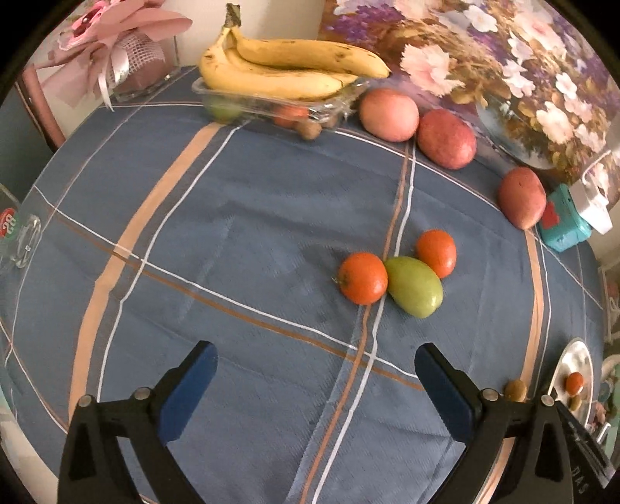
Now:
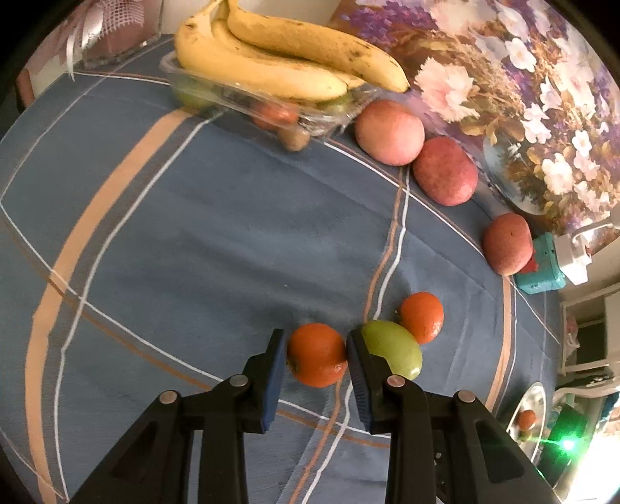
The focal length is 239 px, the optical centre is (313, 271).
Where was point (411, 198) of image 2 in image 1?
[417, 164]
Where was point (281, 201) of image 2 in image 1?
[305, 175]
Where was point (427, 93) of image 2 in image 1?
[414, 75]
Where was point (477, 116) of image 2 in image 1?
[463, 85]
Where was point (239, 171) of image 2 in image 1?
[269, 158]
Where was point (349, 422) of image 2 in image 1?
[377, 353]
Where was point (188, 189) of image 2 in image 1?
[230, 175]
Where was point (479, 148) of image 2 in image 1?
[474, 114]
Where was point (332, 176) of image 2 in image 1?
[344, 154]
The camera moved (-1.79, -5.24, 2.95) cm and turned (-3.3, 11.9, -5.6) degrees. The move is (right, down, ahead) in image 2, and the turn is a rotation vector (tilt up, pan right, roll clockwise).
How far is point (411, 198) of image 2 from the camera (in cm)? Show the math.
Same point in image 1: (417, 164)
Lens distortion: too large to triangulate
Depth by eye ≈ 22.0 cm
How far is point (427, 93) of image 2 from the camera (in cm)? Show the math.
Same point in image 1: (414, 75)
Lens distortion: too large to triangulate
Depth by eye ≈ 19.0 cm
